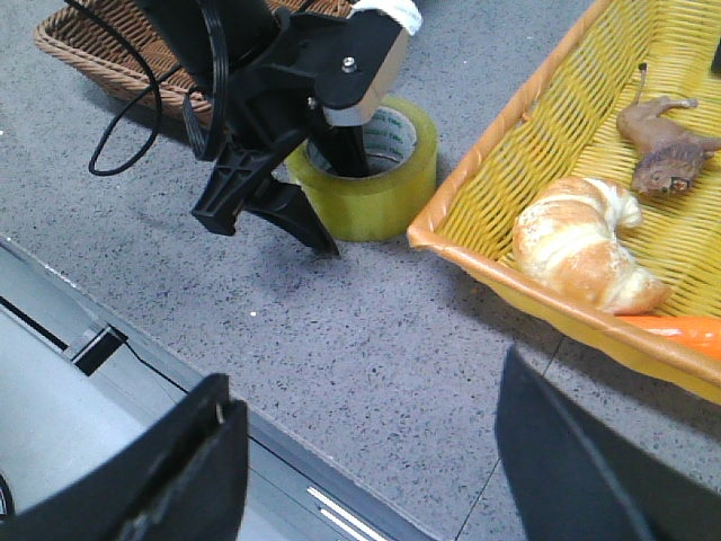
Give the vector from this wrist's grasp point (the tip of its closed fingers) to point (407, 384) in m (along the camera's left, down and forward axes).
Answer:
(-0.027, 0.044, 0.212)

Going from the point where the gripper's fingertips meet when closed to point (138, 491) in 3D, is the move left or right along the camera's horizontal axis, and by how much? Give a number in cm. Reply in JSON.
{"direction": "left", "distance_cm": 3.1}

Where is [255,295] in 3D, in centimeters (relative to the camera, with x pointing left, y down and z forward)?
(7.0, 2.6, 37.9)

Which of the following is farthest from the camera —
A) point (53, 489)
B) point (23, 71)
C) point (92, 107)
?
point (53, 489)

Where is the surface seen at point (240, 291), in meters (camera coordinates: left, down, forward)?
(0.080, 0.023, 0.382)

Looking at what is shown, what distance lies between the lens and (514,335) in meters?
0.34

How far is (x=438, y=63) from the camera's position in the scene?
0.53m

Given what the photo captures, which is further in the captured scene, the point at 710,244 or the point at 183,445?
the point at 710,244

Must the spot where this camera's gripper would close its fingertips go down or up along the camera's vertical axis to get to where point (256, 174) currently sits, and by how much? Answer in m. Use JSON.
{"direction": "up", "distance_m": 0.078}

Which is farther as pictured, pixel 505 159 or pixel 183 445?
pixel 505 159

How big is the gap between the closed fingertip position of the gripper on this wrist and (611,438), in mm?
49

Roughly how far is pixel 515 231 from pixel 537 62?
0.835ft

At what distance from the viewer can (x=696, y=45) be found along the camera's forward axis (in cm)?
48.3

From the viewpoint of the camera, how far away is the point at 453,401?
1.049 ft

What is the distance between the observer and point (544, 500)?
9.1 cm

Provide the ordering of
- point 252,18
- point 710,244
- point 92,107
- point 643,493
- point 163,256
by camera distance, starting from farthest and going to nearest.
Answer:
point 92,107
point 163,256
point 710,244
point 252,18
point 643,493

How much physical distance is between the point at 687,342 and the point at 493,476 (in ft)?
0.40

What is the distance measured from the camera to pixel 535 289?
281 millimetres

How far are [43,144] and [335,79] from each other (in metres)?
0.36

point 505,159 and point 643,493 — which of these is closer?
point 643,493

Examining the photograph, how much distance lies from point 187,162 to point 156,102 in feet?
0.18

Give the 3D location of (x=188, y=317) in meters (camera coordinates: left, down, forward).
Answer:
(0.113, 0.040, 0.373)

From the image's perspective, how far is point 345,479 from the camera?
0.30m

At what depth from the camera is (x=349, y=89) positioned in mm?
256

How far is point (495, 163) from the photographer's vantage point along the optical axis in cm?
35.7

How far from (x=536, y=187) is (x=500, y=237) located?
54 mm
